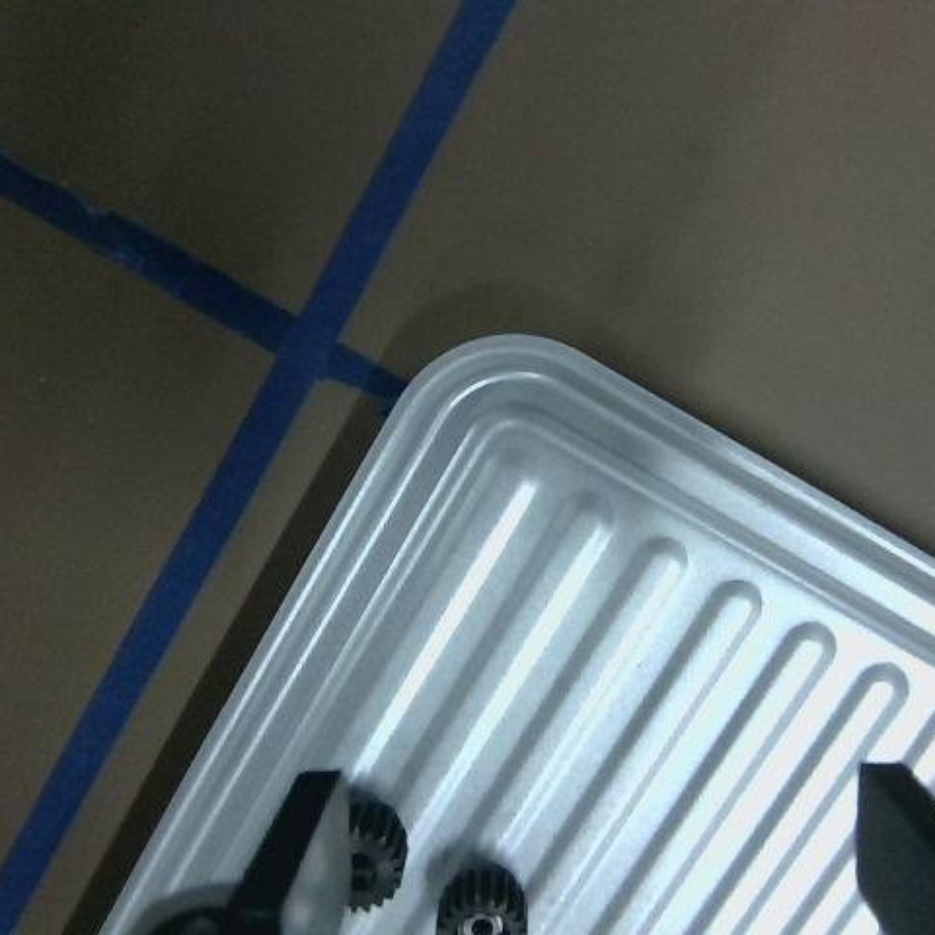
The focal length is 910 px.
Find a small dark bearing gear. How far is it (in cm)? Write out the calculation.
Pixel: (484, 900)
Edges: (441, 899), (524, 899)
Apparent size = 524 - 441 = 83 px
Real size ≈ 2.0 cm
Distance from the camera = focal length × real size / apparent size = 910 × 2.0 / 83 = 21.9 cm
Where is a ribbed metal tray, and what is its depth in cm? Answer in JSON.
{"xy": [614, 657], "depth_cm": 21.2}
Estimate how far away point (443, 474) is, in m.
0.205
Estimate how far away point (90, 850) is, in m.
0.221
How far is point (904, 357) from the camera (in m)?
0.204
